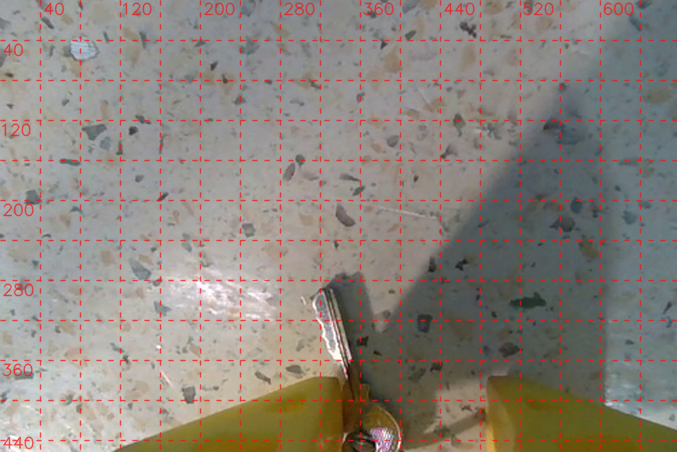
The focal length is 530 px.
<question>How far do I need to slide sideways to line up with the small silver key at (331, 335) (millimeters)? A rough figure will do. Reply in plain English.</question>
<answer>14 mm to the left, more or less.</answer>
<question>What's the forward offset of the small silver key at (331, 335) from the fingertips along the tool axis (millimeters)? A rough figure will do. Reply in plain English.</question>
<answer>Roughly 6 mm ahead of the tips.</answer>
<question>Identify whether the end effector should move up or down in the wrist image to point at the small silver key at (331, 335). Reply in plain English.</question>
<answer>In the picture, up.</answer>
